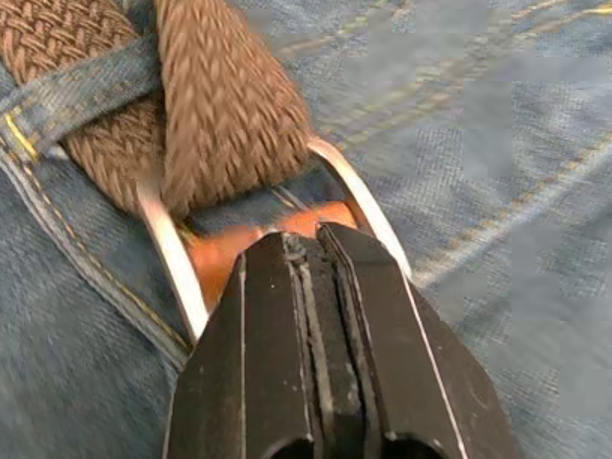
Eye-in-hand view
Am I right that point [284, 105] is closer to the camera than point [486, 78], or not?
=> yes
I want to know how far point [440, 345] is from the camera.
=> 0.066 metres
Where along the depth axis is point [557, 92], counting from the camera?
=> 0.134 metres
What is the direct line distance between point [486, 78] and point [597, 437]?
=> 0.076 metres
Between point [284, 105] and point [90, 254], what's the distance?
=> 0.043 metres
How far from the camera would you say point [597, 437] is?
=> 0.102 metres
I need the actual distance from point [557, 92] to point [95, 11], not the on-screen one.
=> 0.100 metres
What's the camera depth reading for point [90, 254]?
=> 0.101 metres
